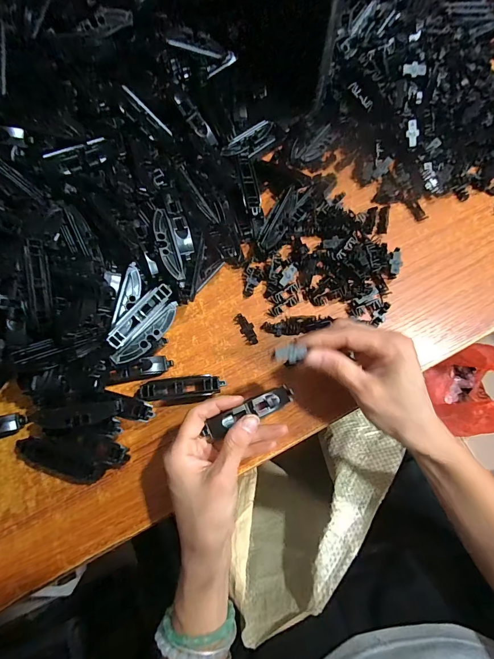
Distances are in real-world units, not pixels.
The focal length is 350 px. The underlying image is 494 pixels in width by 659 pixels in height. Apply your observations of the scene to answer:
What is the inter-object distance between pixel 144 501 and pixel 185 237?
0.25 m

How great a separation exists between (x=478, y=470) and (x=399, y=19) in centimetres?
51.5

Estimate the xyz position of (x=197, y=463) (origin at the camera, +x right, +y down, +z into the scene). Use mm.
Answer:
(-38, 104, 271)

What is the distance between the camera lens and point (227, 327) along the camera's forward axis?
365 mm

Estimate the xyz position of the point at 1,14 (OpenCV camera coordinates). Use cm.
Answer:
(-22.5, -28.9, 32.2)

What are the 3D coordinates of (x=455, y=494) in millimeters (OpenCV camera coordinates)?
(168, 133, 282)

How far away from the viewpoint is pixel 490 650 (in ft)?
1.00

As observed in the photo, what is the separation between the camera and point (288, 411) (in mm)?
337

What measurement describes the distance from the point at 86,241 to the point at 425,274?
34.9 centimetres

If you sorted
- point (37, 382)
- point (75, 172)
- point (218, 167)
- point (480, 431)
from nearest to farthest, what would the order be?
point (37, 382)
point (75, 172)
point (218, 167)
point (480, 431)

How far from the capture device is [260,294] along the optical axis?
0.38m

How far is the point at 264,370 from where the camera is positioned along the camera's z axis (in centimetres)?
35.0

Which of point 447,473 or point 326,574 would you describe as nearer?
point 447,473

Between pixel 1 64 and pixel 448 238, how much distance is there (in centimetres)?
47.7

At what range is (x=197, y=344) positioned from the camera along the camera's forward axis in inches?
14.19

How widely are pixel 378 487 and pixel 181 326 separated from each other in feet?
0.88

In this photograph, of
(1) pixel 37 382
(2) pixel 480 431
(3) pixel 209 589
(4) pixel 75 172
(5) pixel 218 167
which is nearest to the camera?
(3) pixel 209 589

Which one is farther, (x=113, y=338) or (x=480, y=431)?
(x=480, y=431)

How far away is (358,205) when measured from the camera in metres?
0.40

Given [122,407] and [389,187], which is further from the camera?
[389,187]

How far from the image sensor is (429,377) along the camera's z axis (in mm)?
823

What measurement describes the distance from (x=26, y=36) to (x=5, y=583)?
489 mm

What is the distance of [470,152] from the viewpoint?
15.83 inches
